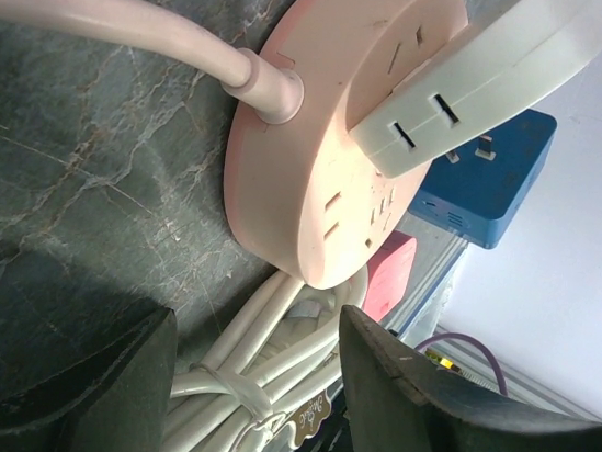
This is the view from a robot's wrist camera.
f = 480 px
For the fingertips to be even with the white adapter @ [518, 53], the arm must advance seven millimetres.
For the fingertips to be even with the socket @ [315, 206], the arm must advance ten millimetres.
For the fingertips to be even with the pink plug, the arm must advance ninety millimetres.
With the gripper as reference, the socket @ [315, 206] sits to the right.
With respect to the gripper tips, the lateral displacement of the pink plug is seventy-nine millimetres right.
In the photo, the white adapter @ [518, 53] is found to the right of the gripper.
